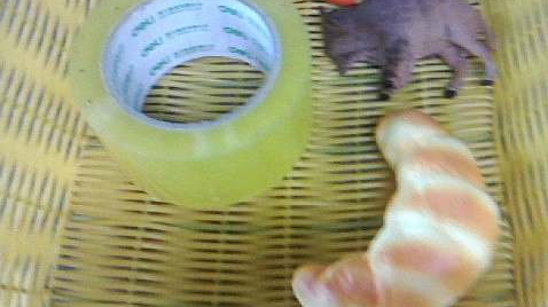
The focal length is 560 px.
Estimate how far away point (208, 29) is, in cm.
29.8
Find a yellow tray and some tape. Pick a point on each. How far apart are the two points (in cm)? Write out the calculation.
Yellow tray: pixel (71, 251), depth ≈ 27.0 cm
Tape: pixel (184, 12), depth ≈ 28.7 cm
Gap in the image plane ≈ 13.0 cm
Depth gap = 28.7 − 27.0 = 1.7 cm
Distance = √(gap in the image plane² + depth gap²) = √(13.0² + 1.7²) = 13.1 cm
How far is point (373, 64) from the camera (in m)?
0.31
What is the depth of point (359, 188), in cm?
28.4
